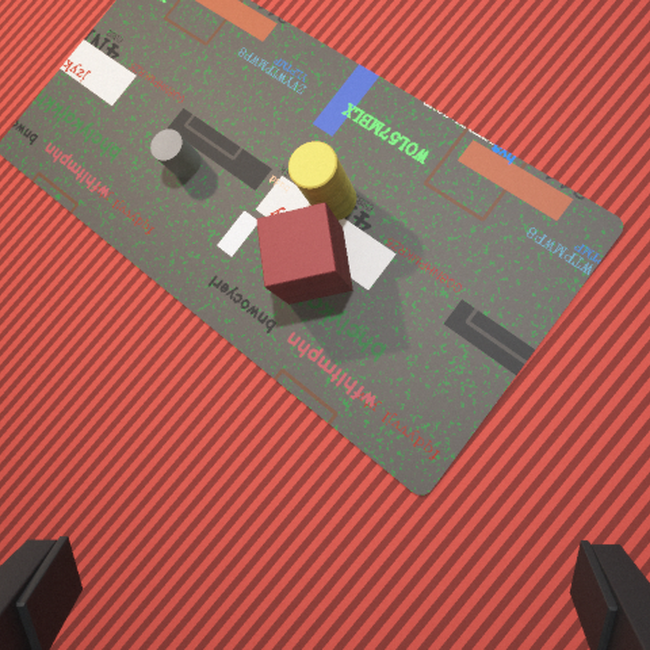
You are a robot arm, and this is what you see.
> the cylinder located at x=322, y=178 less than 30 inches from the end effector fingertips
(A) Yes (B) No
A
> Give me the fingertip distance to the cylinder located at x=175, y=153.
(A) 33.0 inches (B) 22.4 inches (C) 48.5 inches (D) 15.2 inches
D
> distance from camera to the cube?
(A) 30.8 inches (B) 15.0 inches
B
